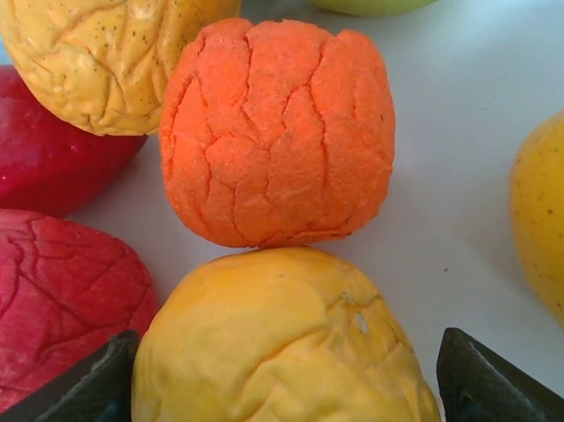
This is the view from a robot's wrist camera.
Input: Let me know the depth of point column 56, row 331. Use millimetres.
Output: 94
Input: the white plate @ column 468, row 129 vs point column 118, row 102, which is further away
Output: white plate @ column 468, row 129
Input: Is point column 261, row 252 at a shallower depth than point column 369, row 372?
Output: no
